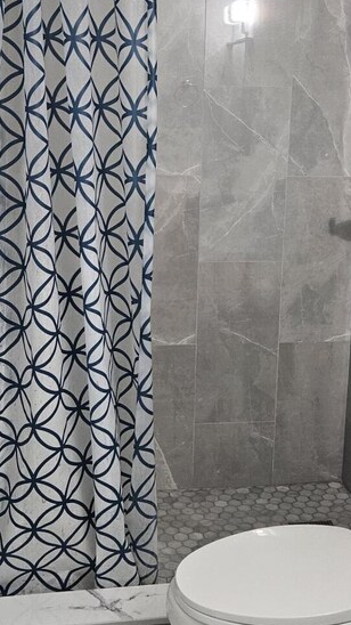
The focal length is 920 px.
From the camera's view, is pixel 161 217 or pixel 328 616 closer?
pixel 328 616

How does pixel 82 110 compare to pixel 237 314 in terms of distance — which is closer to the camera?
pixel 82 110

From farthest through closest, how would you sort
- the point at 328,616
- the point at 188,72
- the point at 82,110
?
the point at 188,72
the point at 82,110
the point at 328,616

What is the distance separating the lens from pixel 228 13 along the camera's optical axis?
2899 millimetres

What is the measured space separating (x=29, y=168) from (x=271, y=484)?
1637 millimetres

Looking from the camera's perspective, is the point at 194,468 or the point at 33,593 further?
the point at 194,468

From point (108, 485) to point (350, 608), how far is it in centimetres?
81

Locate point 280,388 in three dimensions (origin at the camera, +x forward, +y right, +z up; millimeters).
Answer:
(3259, 374, -268)

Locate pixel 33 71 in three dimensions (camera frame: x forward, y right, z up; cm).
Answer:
(218, -33, 57)

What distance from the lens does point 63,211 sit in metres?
2.34

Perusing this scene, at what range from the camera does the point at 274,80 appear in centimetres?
297

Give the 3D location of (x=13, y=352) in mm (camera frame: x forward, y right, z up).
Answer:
(2389, -415, -103)

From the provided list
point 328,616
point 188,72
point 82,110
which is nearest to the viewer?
point 328,616

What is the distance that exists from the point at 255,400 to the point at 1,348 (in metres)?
1.16

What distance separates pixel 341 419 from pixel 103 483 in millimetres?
1182

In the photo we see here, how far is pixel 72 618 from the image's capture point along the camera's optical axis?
2.39m

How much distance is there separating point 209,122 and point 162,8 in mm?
382

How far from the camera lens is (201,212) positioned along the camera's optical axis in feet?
9.98

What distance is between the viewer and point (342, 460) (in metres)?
3.36

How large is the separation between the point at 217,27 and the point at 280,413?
134 centimetres

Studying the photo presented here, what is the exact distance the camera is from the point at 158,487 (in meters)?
3.29

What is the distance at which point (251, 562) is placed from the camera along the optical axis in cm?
202

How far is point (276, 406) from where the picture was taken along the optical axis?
10.7ft
